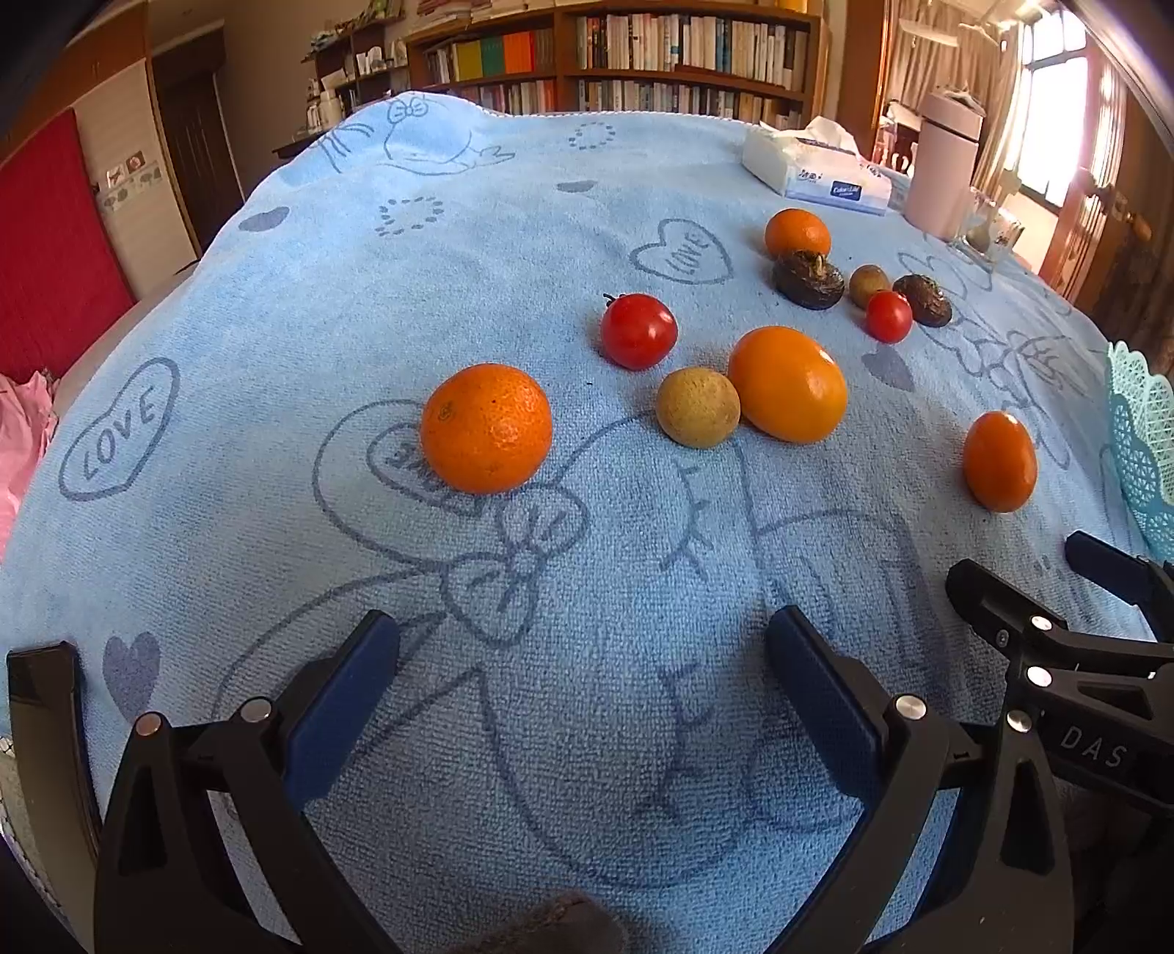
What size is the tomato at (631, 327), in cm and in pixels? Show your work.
True size ≈ 2.8 cm
Edge pixels: (604, 314), (671, 348)
Size in the image = √((671 - 604)² + (348 - 314)²) = 75 px
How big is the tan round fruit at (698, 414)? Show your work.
True size ≈ 2.5 cm
Edge pixels: (698, 367), (698, 448)
Size in the image = 448 - 367 = 81 px
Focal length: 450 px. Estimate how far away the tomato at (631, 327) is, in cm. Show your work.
Distance = focal length × true size / size in the image = 450 × 2.8 / 75 = 16.8 cm
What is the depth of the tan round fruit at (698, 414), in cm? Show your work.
Distance = focal length × true size / size in the image = 450 × 2.5 / 81 = 13.9 cm
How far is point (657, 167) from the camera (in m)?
0.32
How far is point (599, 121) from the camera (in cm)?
38.6
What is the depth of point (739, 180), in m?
0.31
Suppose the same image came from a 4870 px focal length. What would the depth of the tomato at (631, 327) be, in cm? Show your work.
Distance = focal length × true size / size in the image = 4870 × 2.8 / 75 = 181.8 cm
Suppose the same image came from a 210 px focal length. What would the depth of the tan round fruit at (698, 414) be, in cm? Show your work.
Distance = focal length × true size / size in the image = 210 × 2.5 / 81 = 6.5 cm
